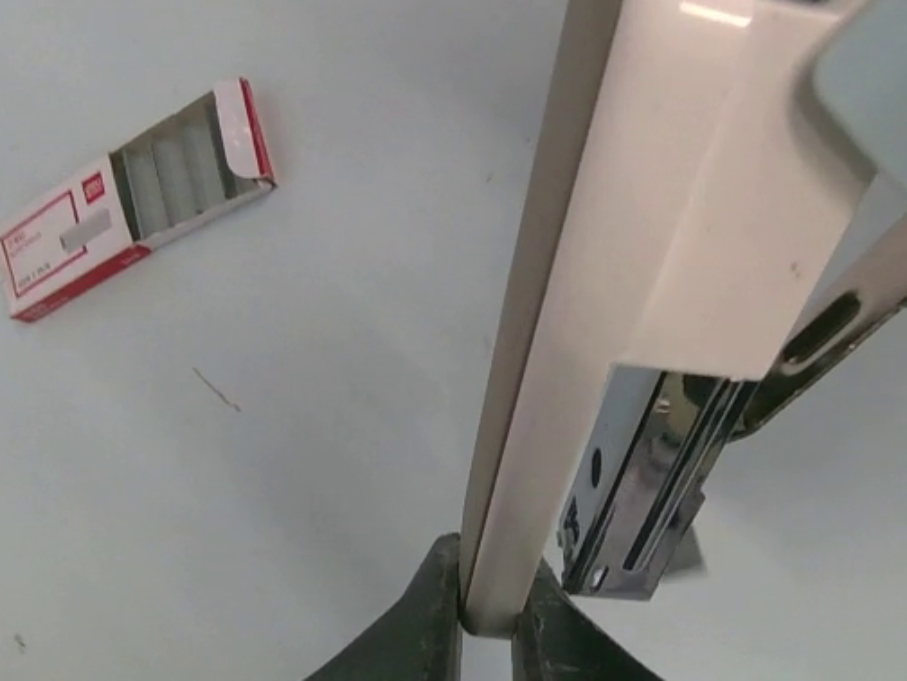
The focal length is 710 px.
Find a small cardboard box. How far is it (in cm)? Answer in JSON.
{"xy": [200, 164], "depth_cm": 25.0}
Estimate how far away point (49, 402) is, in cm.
29.0
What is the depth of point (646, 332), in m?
0.07
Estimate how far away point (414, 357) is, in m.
0.23
